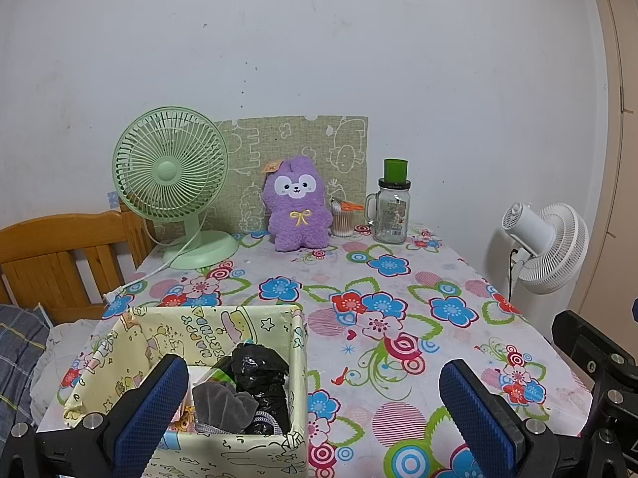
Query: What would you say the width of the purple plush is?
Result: 12 cm
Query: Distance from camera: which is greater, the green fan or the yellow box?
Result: the green fan
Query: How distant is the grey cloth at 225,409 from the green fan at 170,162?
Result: 41 cm
